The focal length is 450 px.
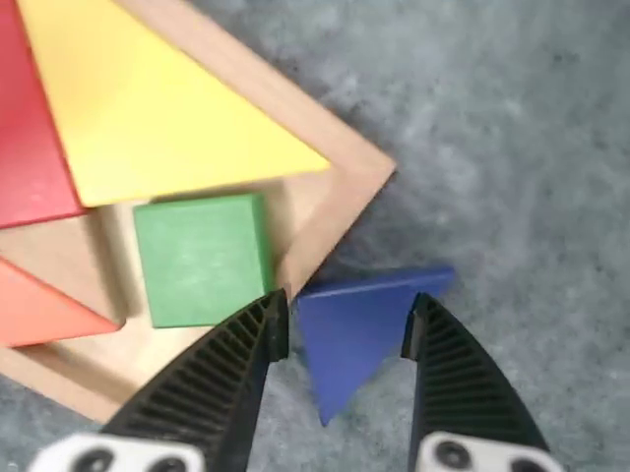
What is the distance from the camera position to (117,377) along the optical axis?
150 mm

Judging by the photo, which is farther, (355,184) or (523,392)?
(523,392)

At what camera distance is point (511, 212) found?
0.14 metres

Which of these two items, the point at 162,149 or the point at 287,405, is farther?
the point at 287,405

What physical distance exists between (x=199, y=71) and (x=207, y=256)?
0.05 metres

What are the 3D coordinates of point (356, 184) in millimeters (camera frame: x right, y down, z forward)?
(13, -13, 125)

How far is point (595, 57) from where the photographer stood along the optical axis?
126 mm

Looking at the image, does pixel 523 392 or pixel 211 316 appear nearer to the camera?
pixel 211 316

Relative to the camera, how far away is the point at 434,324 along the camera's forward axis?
0.363ft

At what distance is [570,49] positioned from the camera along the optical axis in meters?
0.12

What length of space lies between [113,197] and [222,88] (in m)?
0.04

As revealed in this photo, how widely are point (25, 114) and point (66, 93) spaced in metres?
0.01

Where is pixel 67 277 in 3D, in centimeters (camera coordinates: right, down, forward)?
(-7.1, 1.4, 13.1)

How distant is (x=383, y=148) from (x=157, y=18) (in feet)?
0.23

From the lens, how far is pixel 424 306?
4.59 inches

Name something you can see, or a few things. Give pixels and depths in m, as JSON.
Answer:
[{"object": "yellow triangle", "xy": [157, 107], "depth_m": 0.117}, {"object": "blue triangle", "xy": [356, 320], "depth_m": 0.141}, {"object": "green square", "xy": [201, 259], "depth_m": 0.128}]

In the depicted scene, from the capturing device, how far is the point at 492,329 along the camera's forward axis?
0.15m

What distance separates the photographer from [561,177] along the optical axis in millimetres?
136
